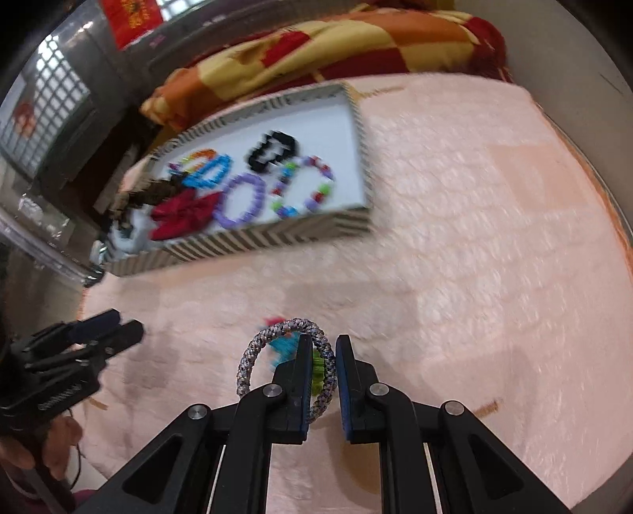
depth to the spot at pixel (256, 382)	158 mm
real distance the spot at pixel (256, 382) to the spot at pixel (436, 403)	122 mm
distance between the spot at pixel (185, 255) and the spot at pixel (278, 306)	106 mm
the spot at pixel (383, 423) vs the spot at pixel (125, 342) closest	the spot at pixel (383, 423)
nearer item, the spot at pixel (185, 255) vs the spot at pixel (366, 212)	the spot at pixel (366, 212)
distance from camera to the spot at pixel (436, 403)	126 mm
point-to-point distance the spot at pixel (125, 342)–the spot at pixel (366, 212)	198 mm
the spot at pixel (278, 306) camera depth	177 mm
